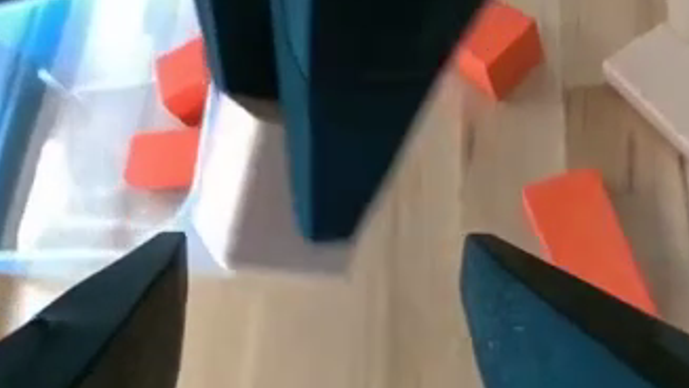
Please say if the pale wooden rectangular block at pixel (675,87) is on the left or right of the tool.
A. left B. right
B
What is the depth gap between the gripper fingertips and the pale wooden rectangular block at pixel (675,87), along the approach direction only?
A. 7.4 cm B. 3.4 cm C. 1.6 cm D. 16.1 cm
D
